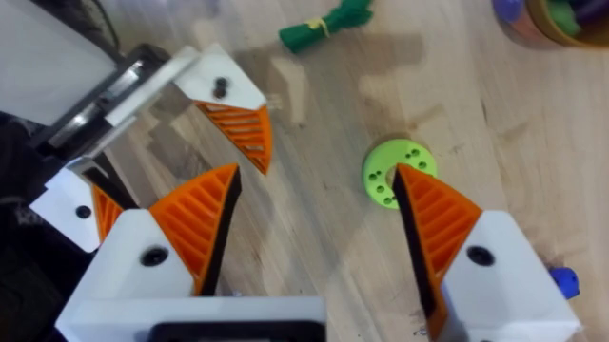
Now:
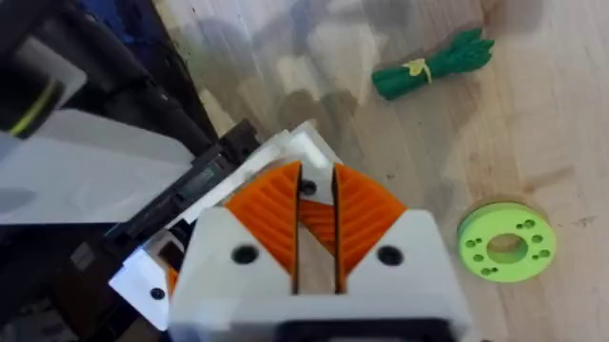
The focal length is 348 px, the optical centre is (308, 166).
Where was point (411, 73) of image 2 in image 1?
[311, 27]
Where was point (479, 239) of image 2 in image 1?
[378, 172]
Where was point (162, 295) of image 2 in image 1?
[88, 215]
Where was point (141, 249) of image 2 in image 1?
[64, 169]
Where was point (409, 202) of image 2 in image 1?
[321, 149]
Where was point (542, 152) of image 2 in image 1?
[419, 94]
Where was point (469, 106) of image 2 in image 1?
[360, 58]
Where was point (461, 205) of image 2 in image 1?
[363, 146]
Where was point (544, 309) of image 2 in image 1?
hidden
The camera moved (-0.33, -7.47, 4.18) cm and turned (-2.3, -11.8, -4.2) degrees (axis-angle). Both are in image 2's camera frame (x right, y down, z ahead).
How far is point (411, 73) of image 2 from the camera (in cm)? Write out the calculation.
Same point in image 1: (311, 27)
Lens distortion: small
Without the rotation = (311, 27) rotated by (2.3, 11.8, 4.2) degrees = (396, 10)
Disparity in y = 10 - 73 = -63 px
Pixels from centre = 10 - 166 = -156 px
Depth = (focal length * move down - pixels from centre * move ahead) / disparity = (348 * (-7.47) - (-156) * 4.18) / (-63) = (-2599.56 - (-652.08)) / (-63) = -1947.48 / (-63) = 30.9 cm
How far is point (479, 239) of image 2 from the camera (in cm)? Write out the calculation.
Same point in image 1: (378, 172)
Lens distortion: small
Without the rotation = (378, 172) rotated by (2.3, 11.8, 4.2) degrees = (457, 166)
Disparity in y = 166 - 239 = -73 px
Pixels from centre = 166 - 166 = 0 px
Depth = (focal length * move down - pixels from centre * move ahead) / disparity = (348 * (-7.47) - 0 * 4.18) / (-73) = (-2599.56 - 0) / (-73) = -2599.56 / (-73) = 35.6 cm
